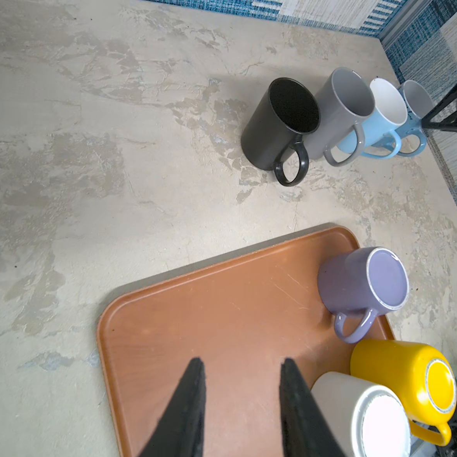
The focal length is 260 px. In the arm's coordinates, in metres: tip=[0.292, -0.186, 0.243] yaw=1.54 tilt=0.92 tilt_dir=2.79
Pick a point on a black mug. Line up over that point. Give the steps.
Black mug: at (267, 138)
Going straight down, the gripper lands at: (171, 351)
Offset right in the image ≈ 0.093 m
Offset up in the image ≈ 0.247 m
Image right, in the arm's axes = (cos(yaw), sin(yaw)) = (cos(1.54), sin(1.54)) = (0.031, 1.000)
Image up, in the arm's axes = (-sin(yaw), cos(yaw)) = (-1.000, 0.031)
Move = offset right × image right + offset up × image up = 0.093 × (0.031, 1.000) + 0.247 × (-1.000, 0.031) = (-0.244, 0.101) m
Target = tip + move = (0.292, -0.186) + (-0.244, 0.101) = (0.048, -0.085) m
Length of the move = √((-0.244)² + 0.101²) = 0.264 m
Lined up before the move (within 0.02 m)? 0.264 ≥ 0.02, so no
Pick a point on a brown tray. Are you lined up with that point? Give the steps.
Brown tray: at (241, 314)
Going straight down, the gripper lands at: (171, 351)
Offset right in the image ≈ 0.082 m
Offset up in the image ≈ 0.039 m
Image right, in the arm's axes = (cos(yaw), sin(yaw)) = (cos(1.54), sin(1.54)) = (0.031, 1.000)
Image up, in the arm's axes = (-sin(yaw), cos(yaw)) = (-1.000, 0.031)
Move = offset right × image right + offset up × image up = 0.082 × (0.031, 1.000) + 0.039 × (-1.000, 0.031) = (-0.036, 0.083) m
Target = tip + move = (0.292, -0.186) + (-0.036, 0.083) = (0.256, -0.103) m
Length of the move = √((-0.036)² + 0.083²) = 0.090 m
Lined up (within 0.02 m)? 0.090 ≥ 0.02, so no
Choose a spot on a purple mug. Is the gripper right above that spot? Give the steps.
Purple mug: at (363, 278)
Going straight down, the gripper lands at: (171, 351)
Offset right in the image ≈ 0.210 m
Offset up in the image ≈ 0.073 m
Image right, in the arm's axes = (cos(yaw), sin(yaw)) = (cos(1.54), sin(1.54)) = (0.031, 1.000)
Image up, in the arm's axes = (-sin(yaw), cos(yaw)) = (-1.000, 0.031)
Move = offset right × image right + offset up × image up = 0.210 × (0.031, 1.000) + 0.073 × (-1.000, 0.031) = (-0.066, 0.212) m
Target = tip + move = (0.292, -0.186) + (-0.066, 0.212) = (0.226, 0.026) m
Length of the move = √((-0.066)² + 0.212²) = 0.222 m
Lined up (within 0.02 m)? 0.222 ≥ 0.02, so no
